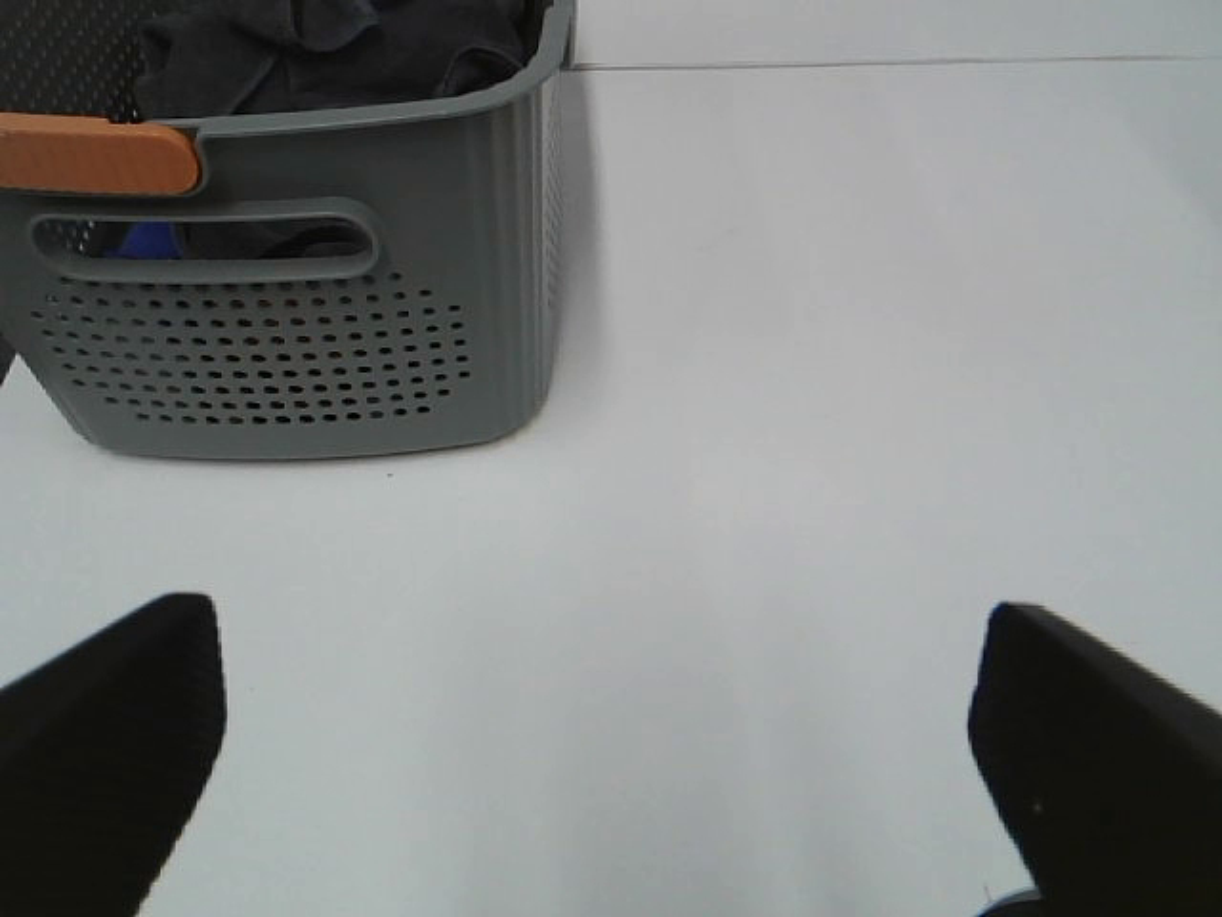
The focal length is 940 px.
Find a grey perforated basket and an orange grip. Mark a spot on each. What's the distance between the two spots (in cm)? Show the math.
Grey perforated basket: at (308, 325), depth: about 38.0 cm
Orange grip: at (96, 155), depth: about 30.6 cm
Gap in the image plane: about 6.5 cm
Depth gap = 38.0 - 30.6 = 7.4 cm
Straight-line distance = sqrt(gap in the image plane^2 + depth gap^2) = sqrt(6.5^2 + 7.4^2) = 9.8 cm
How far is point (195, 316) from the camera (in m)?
0.374
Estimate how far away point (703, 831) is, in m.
0.346
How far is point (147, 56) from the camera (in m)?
0.519
